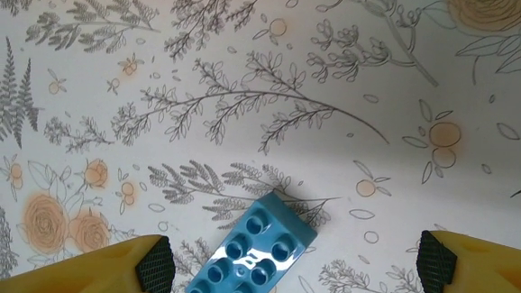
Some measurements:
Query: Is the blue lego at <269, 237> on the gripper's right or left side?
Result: Left
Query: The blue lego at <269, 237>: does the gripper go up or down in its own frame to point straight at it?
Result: Down
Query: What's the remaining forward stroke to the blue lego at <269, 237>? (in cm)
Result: 5.1 centimetres
